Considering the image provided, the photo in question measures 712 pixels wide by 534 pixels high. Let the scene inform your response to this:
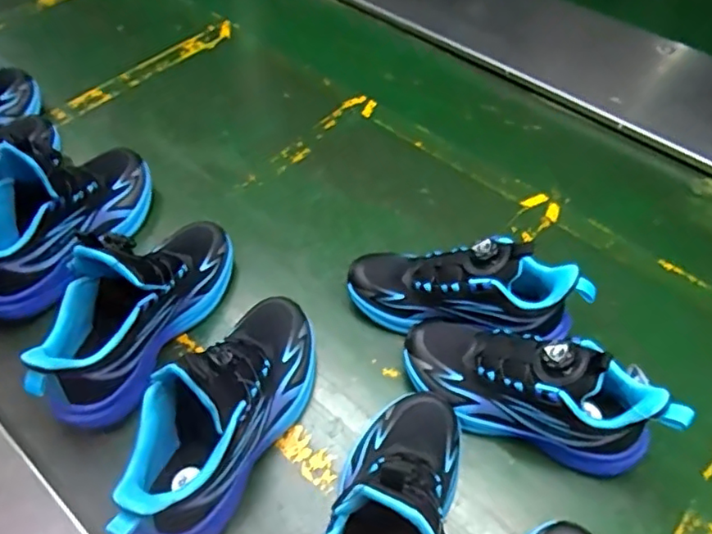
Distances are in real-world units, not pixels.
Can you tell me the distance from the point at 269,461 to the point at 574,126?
2.053 feet

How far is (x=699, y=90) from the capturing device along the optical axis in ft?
2.979

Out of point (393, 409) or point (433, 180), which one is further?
point (433, 180)

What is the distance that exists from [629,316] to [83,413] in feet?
1.915

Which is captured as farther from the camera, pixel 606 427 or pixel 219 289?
pixel 219 289

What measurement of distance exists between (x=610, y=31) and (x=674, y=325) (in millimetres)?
527

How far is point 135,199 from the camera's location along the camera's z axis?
0.701m

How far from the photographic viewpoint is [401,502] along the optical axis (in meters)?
0.378

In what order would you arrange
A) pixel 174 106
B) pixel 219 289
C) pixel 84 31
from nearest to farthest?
pixel 219 289 → pixel 174 106 → pixel 84 31

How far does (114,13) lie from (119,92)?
261 millimetres

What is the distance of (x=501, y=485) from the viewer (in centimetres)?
53.7

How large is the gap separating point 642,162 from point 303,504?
627mm

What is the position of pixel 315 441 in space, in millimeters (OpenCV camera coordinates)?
(-38, 167, 556)

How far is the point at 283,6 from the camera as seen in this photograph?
1.031 m

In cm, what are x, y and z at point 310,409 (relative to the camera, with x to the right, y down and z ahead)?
(-4.5, 14.0, 57.5)

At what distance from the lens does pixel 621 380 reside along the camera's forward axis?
1.690 feet

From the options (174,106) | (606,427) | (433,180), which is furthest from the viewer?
(174,106)

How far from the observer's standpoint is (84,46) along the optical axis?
992 mm

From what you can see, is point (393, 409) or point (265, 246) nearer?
point (393, 409)

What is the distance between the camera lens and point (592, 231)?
73.4cm

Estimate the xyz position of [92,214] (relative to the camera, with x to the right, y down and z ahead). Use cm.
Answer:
(-29.6, -5.9, 65.2)

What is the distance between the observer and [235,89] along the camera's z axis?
0.888 metres

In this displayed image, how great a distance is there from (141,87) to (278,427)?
1.981 ft
